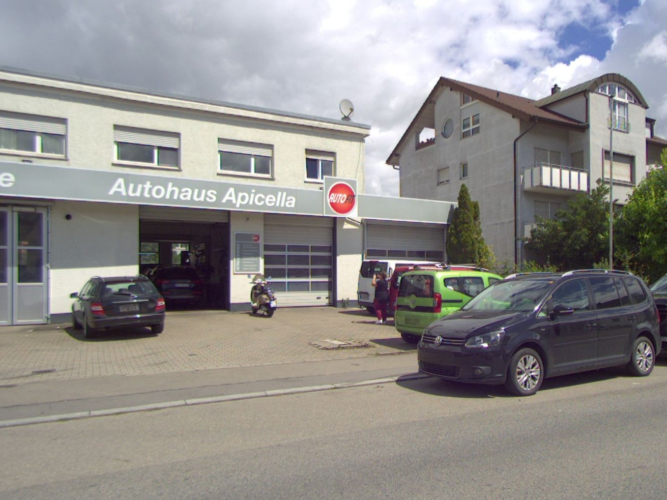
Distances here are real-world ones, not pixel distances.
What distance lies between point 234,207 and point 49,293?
630cm

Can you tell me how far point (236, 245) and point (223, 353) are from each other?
919 centimetres

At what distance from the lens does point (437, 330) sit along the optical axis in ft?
22.2

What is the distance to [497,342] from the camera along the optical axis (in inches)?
248

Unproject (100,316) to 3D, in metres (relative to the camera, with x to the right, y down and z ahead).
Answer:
(-5.31, 1.47, 12.08)

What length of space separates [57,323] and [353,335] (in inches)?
376

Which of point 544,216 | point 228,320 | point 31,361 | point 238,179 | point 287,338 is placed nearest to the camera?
point 31,361

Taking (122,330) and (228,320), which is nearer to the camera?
(122,330)

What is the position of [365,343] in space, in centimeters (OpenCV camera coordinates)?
(73, 203, 1130)

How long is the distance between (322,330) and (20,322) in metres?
9.41

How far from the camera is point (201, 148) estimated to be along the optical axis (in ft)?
60.4

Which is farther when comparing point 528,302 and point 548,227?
point 548,227

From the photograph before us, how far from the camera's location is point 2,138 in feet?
53.9

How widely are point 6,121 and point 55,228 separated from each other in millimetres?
3295

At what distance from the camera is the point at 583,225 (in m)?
20.9

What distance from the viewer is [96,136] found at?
17.1 meters

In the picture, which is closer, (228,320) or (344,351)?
(344,351)

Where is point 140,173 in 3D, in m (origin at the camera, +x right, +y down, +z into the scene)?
(-6.07, -2.32, 16.68)

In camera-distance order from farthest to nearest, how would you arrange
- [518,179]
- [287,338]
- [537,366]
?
[518,179], [287,338], [537,366]

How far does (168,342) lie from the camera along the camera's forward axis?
11.4 meters

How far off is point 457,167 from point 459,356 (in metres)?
24.9

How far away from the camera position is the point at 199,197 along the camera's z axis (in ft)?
57.2

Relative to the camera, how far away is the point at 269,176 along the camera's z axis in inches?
765
